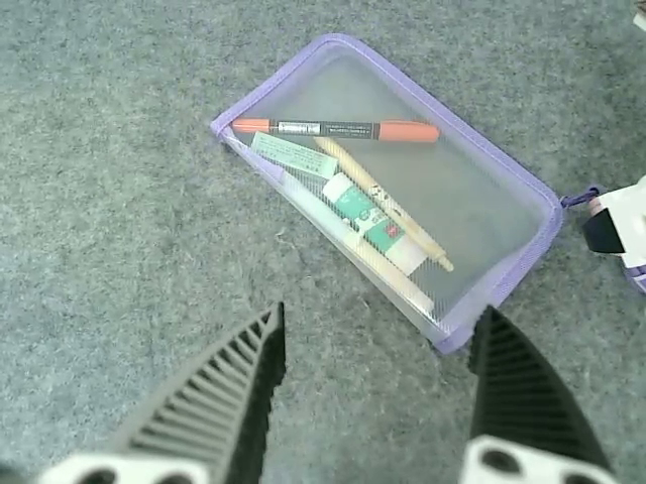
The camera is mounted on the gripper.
Is the width of the translucent pouch at pixel (x=442, y=221) above 8cm? Format: JSON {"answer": true}
Say how far the translucent pouch at pixel (x=442, y=221) is from the pale pencil at pixel (x=355, y=171). I need it in centimeters. No need to be exact. Format: JSON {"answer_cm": 7}
Estimate the physical length of the translucent pouch at pixel (x=442, y=221) from the picture. I need it in centimeters. No need to be exact. Format: JSON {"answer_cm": 23}
